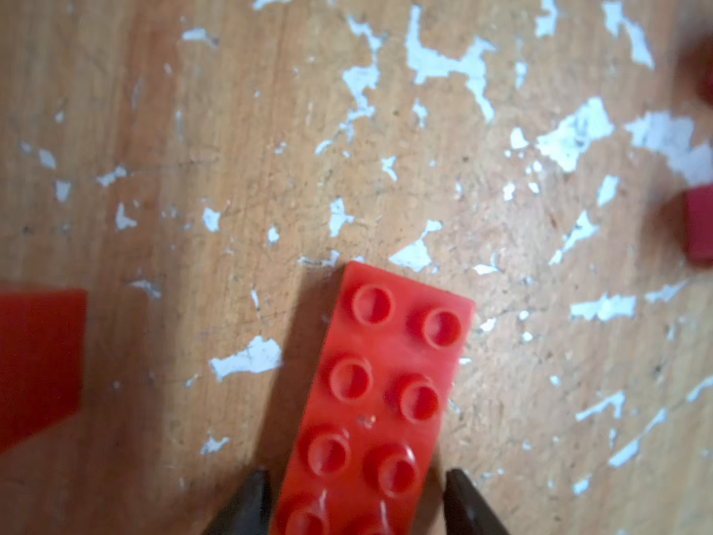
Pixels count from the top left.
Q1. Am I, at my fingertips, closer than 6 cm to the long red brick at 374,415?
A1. yes

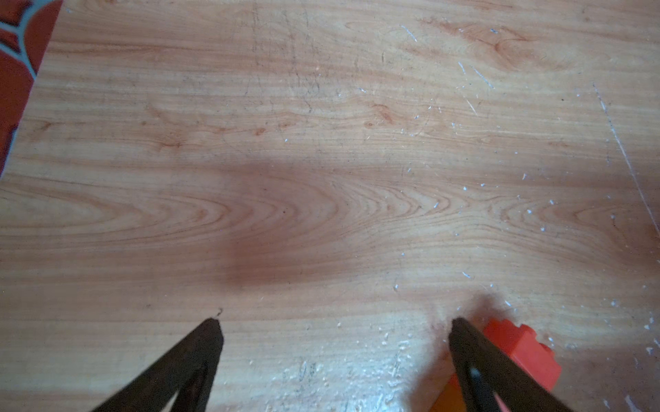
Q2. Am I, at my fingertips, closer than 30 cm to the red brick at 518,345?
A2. yes

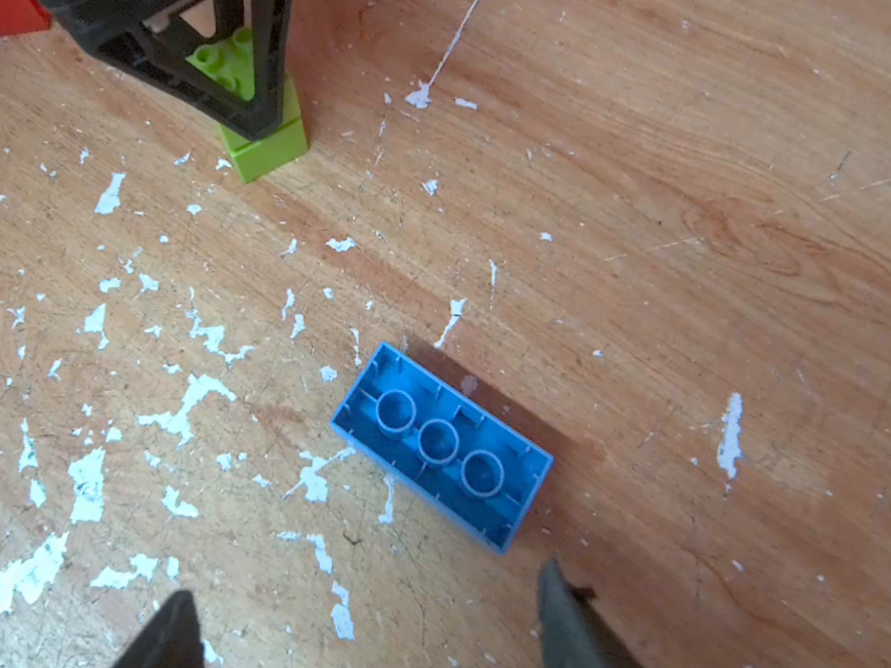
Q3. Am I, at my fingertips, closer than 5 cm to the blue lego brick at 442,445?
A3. no

